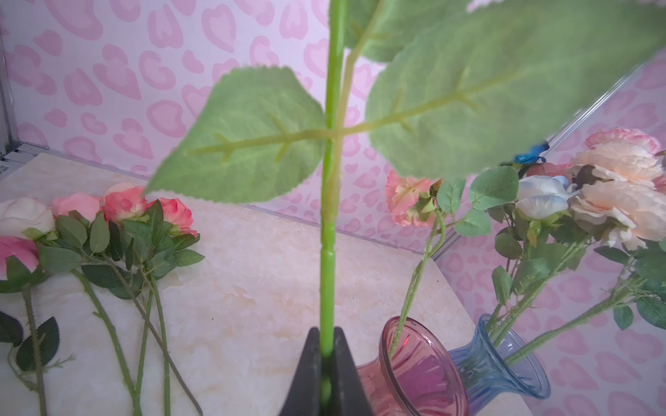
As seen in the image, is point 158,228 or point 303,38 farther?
point 303,38

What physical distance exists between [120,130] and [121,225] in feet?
0.68

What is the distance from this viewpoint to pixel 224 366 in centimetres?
33.6

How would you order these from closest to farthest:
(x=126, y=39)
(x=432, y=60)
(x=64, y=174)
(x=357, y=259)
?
(x=432, y=60) → (x=126, y=39) → (x=64, y=174) → (x=357, y=259)

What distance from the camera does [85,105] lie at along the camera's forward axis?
43.4cm

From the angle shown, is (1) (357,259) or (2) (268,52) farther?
(1) (357,259)

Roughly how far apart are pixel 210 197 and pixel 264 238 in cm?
49.7

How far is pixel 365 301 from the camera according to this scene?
0.57 meters

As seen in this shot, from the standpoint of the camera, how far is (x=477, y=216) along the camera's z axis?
0.22m

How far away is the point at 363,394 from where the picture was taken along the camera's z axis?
0.06m

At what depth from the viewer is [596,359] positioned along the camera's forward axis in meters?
0.55

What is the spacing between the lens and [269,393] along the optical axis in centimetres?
33.9

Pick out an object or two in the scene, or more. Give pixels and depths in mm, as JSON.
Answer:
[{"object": "red vase", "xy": [415, 363], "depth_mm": 261}]

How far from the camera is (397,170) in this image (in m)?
0.07

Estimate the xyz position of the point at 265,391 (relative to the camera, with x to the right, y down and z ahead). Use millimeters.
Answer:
(-85, 249, 338)

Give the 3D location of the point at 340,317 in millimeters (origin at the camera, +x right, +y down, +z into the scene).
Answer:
(35, 218, 496)

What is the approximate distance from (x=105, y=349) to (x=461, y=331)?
30.94 inches

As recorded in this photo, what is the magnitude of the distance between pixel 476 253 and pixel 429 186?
793 millimetres
